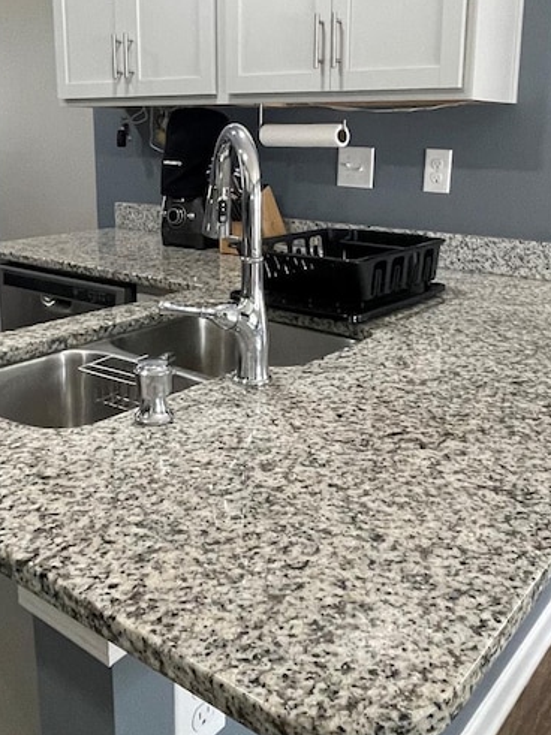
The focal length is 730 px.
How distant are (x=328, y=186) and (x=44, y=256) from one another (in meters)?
0.95

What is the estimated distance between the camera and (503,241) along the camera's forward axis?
80.6 inches

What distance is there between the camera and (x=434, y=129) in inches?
83.0

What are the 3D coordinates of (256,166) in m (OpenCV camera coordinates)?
(-0.03, -0.33, 1.16)

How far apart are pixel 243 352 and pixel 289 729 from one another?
713 mm

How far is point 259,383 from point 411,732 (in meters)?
0.68

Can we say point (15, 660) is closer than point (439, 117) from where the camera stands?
Yes

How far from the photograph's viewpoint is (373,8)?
5.73ft

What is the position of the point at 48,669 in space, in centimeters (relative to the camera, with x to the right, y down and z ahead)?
(-26, 35, 89)

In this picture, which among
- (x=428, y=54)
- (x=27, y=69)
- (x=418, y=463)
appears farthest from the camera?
(x=27, y=69)

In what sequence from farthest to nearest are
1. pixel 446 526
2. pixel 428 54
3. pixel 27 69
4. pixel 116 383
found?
pixel 27 69
pixel 428 54
pixel 116 383
pixel 446 526

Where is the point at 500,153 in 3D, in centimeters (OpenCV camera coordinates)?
(64, -61, 201)

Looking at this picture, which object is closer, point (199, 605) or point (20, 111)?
point (199, 605)

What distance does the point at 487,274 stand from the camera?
6.80ft

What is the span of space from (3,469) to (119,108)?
2.23m

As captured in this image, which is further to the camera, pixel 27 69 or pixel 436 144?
pixel 27 69

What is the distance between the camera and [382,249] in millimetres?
1877

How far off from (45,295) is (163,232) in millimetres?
484

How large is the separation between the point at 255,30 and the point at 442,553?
1.70 m

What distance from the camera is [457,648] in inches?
23.0

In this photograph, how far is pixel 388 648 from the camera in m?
0.58

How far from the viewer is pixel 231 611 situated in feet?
2.05

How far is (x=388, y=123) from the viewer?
2.19 meters
